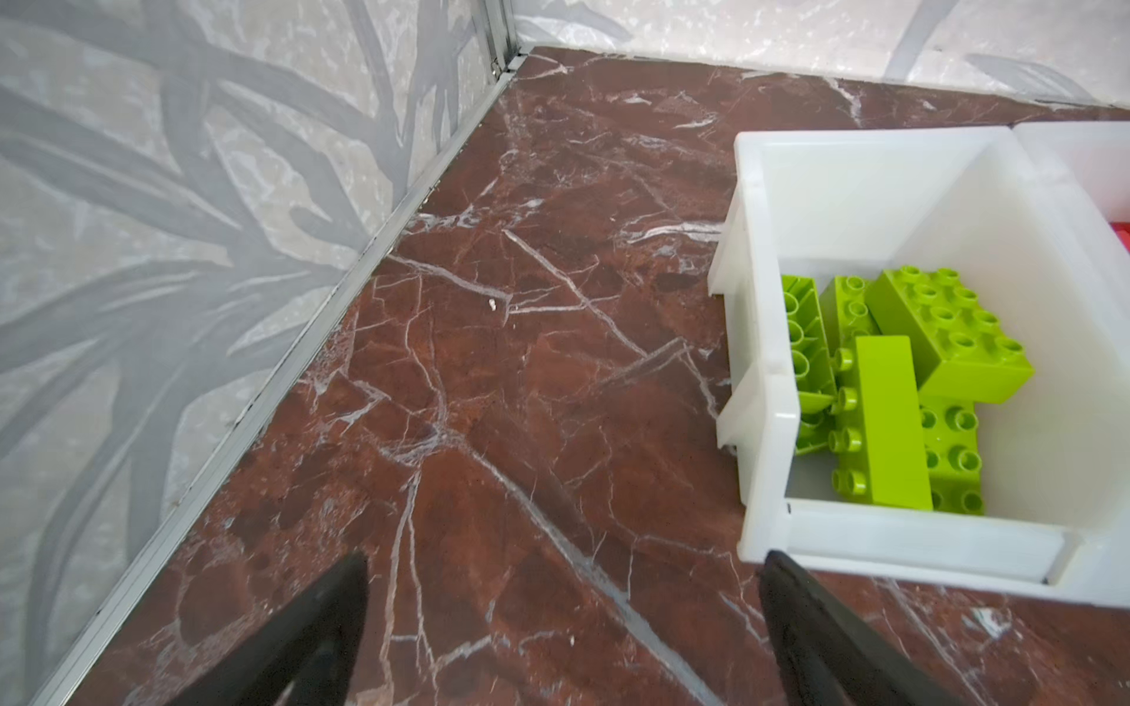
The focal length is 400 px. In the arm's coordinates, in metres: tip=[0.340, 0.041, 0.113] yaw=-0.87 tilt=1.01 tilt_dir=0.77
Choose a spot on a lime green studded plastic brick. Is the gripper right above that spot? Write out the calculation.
Lime green studded plastic brick: at (877, 437)
Spot straight below the gripper: (583, 592)
Gap right in the picture ~ 0.122 m
Gap up in the picture ~ 0.047 m
Picture right, in the arm's axes = (cos(yaw), sin(yaw)) = (cos(-0.87), sin(-0.87)) = (0.645, -0.764)
Picture up, in the arm's axes = (-sin(yaw), cos(yaw)) = (0.764, 0.645)
Move = gap right * picture right + gap up * picture up = 0.122 * (0.645, -0.764) + 0.047 * (0.764, 0.645) = (0.115, -0.063) m
Target = tip + move = (0.340, 0.041) + (0.115, -0.063) = (0.455, -0.022) m
Distance to move = sqrt(0.115**2 + (-0.063)**2) = 0.131 m
Lined up (within 0.02 m)? 0.131 >= 0.02, so no
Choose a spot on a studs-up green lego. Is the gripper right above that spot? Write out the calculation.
Studs-up green lego: at (971, 363)
Spot straight below the gripper: (583, 592)
Gap right in the picture ~ 0.158 m
Gap up in the picture ~ 0.068 m
Picture right, in the arm's axes = (cos(yaw), sin(yaw)) = (cos(-0.87), sin(-0.87)) = (0.645, -0.764)
Picture up, in the arm's axes = (-sin(yaw), cos(yaw)) = (0.764, 0.645)
Move = gap right * picture right + gap up * picture up = 0.158 * (0.645, -0.764) + 0.068 * (0.764, 0.645) = (0.154, -0.077) m
Target = tip + move = (0.340, 0.041) + (0.154, -0.077) = (0.494, -0.036) m
Distance to move = sqrt(0.154**2 + (-0.077)**2) = 0.172 m
Lined up (within 0.02 m)? 0.172 >= 0.02, so no
